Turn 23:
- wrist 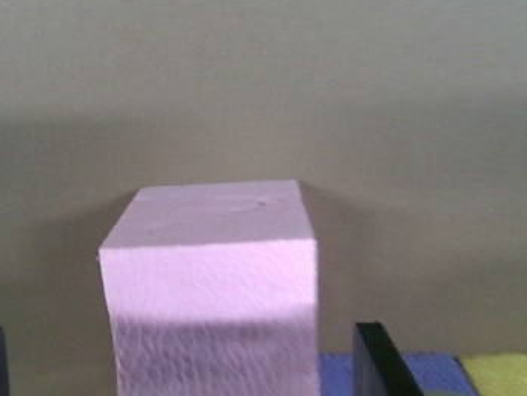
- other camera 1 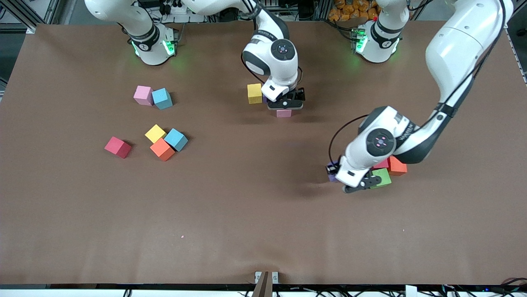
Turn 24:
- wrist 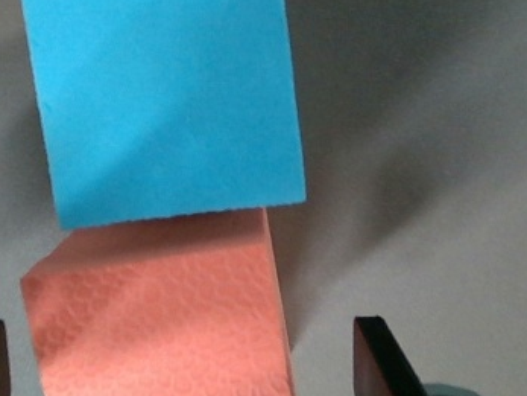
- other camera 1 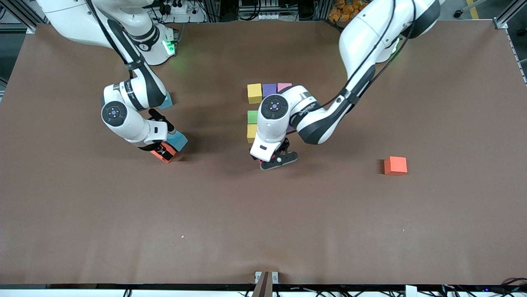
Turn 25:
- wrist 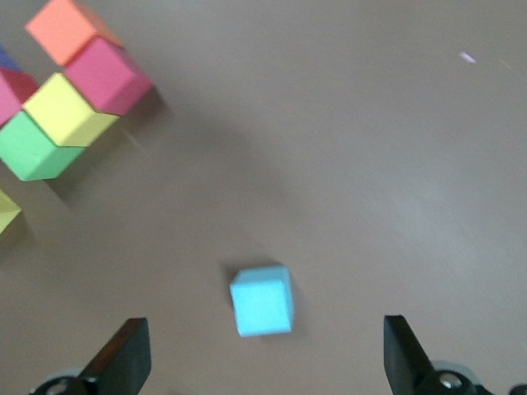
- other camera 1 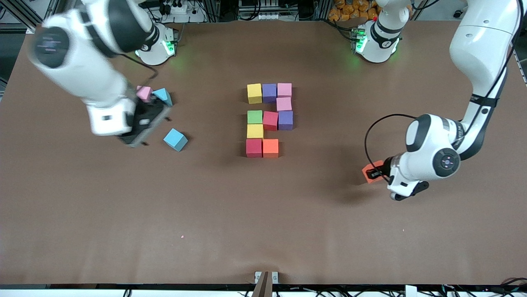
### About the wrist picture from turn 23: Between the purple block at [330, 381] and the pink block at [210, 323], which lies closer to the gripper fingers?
the pink block

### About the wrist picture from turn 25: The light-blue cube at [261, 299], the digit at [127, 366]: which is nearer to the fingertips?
the digit

